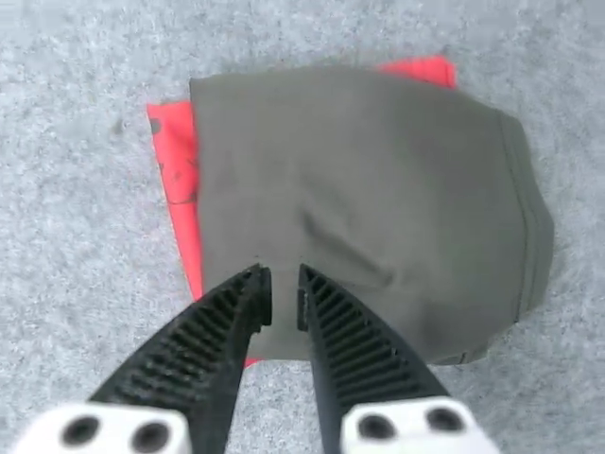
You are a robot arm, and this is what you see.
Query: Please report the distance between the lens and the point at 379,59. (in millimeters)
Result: 247 millimeters
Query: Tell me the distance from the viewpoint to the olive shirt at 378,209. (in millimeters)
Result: 232 millimeters
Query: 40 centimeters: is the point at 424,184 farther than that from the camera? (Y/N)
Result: N
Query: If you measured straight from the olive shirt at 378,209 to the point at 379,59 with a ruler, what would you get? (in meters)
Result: 0.088 meters
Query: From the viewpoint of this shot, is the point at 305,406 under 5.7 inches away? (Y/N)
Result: N
